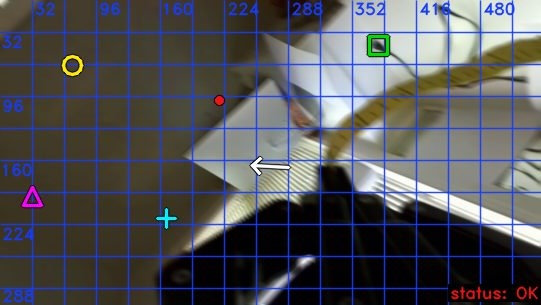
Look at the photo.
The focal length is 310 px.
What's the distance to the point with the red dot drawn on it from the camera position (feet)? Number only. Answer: 6.2
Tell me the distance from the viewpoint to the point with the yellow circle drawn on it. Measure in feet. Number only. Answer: 5.3
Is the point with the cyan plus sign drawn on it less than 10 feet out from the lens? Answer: yes
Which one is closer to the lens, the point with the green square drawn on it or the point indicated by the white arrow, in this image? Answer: point with the green square drawn on it
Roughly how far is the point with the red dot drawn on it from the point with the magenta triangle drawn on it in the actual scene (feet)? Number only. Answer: 3.7
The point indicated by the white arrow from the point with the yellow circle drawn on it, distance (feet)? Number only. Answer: 3.8
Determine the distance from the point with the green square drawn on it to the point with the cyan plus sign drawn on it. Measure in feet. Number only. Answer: 5.1
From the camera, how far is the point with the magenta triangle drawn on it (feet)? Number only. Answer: 5.5
